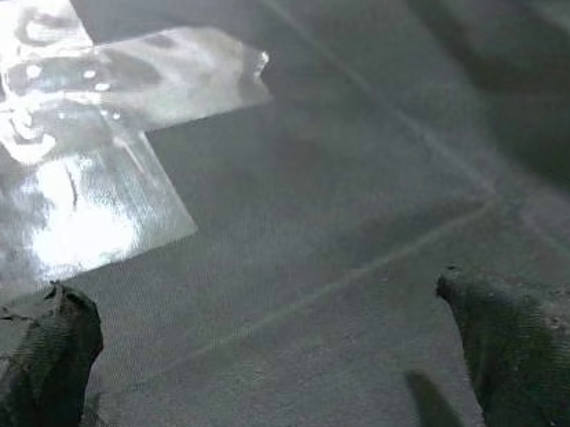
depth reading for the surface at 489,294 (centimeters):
9.2
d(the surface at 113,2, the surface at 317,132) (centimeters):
13.4
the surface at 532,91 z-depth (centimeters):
23.7
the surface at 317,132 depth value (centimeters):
21.1
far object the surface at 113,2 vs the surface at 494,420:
surface at 113,2
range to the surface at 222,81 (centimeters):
23.1
